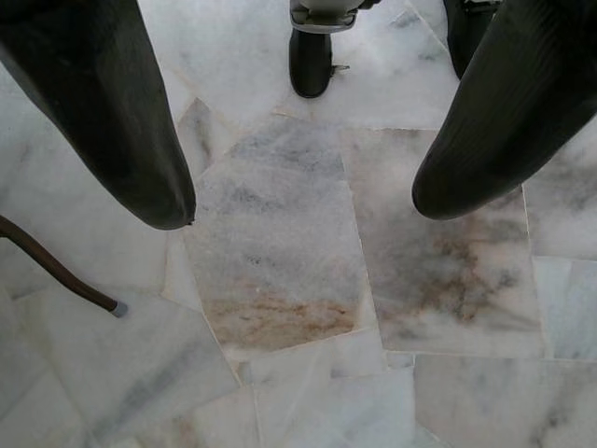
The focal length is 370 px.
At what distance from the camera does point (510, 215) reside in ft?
2.263

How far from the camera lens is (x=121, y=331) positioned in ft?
2.298

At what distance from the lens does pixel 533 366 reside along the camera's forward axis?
715 mm

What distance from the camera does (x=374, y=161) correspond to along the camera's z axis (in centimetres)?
66.8

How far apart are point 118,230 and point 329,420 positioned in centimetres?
54.3

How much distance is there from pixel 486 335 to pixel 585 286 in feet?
0.693

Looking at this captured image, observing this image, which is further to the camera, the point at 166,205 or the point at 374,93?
the point at 374,93

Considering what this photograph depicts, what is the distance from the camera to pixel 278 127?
656 mm

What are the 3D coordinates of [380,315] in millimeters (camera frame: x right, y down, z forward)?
(156, 163, 705)

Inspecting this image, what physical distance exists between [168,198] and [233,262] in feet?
2.009

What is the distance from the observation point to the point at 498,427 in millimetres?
729

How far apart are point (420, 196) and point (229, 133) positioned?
0.595 m

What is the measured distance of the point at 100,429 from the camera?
0.745 meters

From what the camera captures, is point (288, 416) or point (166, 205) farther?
point (288, 416)

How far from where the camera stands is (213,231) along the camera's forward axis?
2.225ft

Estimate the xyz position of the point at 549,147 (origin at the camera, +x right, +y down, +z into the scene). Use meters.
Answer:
(0.057, -0.019, 0.083)

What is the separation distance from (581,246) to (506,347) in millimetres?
238

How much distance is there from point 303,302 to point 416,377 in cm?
26.6

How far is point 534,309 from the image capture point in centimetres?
70.5

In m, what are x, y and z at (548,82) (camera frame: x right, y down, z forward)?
(0.055, -0.032, 0.080)
